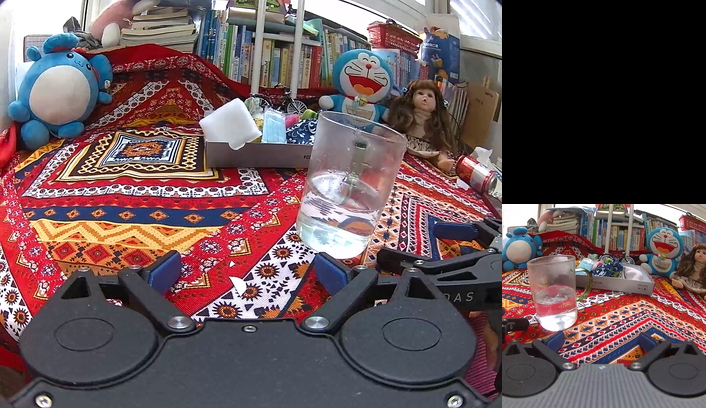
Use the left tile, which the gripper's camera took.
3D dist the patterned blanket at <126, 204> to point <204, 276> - 0.120m
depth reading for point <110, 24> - 0.390m
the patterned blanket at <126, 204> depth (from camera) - 0.211m
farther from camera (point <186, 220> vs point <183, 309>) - point <186, 220>
